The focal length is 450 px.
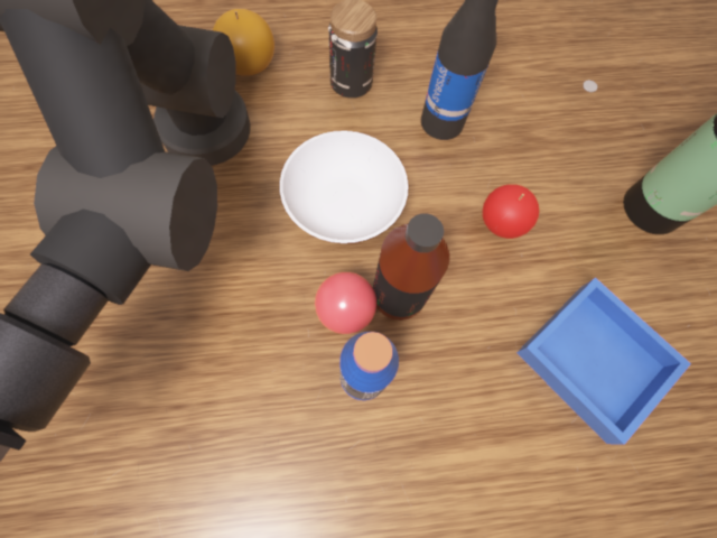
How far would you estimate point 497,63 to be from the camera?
658 mm

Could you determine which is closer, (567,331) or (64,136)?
(64,136)

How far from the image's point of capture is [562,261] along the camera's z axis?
551 millimetres

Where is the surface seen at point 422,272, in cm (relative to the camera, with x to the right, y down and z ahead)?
(5.6, 0.3, 39.3)

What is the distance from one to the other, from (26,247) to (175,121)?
229 mm

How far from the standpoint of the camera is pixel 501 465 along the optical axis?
467mm

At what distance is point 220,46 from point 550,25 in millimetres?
509

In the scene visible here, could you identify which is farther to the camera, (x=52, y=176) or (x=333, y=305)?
(x=333, y=305)

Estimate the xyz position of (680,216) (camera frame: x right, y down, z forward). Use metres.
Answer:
(0.375, -0.061, 0.524)

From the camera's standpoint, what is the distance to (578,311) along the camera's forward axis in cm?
52.6

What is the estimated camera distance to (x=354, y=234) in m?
0.54

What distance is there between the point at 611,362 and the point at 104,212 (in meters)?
0.52

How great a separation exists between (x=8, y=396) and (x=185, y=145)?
1.196ft

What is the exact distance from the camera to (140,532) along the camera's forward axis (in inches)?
17.05

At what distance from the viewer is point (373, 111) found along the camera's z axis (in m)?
0.62

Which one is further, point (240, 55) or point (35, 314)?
point (240, 55)

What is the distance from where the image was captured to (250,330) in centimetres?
50.6

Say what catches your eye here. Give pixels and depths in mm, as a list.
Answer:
- ball (345, 303): 454 mm
- bottle (410, 267): 390 mm
- jar (352, 47): 538 mm
- tray (604, 362): 506 mm
